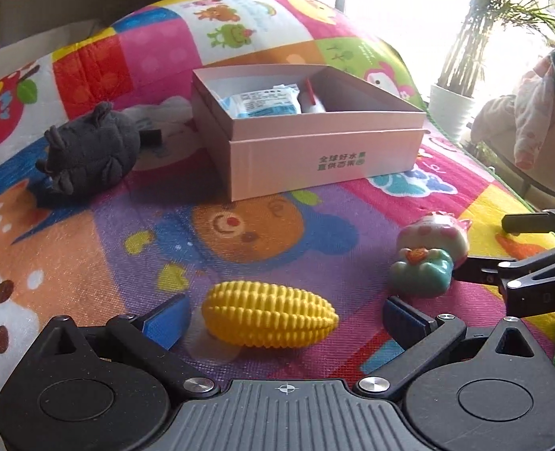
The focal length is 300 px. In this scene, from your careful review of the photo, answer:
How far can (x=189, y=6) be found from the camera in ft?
1.246

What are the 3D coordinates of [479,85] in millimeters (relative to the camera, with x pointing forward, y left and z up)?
(1326, -1191, 836)

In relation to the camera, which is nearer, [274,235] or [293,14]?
[274,235]

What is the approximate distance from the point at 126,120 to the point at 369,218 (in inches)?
8.96

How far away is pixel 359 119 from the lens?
0.766ft

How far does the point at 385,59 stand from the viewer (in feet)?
1.663

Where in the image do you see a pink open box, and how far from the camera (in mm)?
(317, 154), 239 mm

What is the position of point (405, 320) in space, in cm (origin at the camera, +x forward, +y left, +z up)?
(10.8, -5.2, -3.9)

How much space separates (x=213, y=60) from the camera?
1.237ft

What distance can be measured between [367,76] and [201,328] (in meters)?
0.505

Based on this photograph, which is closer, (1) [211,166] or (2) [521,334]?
(2) [521,334]

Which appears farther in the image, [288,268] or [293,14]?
[293,14]

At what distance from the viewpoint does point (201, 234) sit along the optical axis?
20.8 cm

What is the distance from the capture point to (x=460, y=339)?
0.259ft

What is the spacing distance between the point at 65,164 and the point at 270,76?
0.283 meters

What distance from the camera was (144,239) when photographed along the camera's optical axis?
19.9 centimetres

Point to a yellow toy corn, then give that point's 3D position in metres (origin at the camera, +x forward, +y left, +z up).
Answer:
(269, 319), at (0.121, 0.003, -0.039)

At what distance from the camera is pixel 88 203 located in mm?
229

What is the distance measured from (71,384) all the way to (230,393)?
4.0cm

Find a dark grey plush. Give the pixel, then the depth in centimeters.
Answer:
[86, 150], 20.4 centimeters
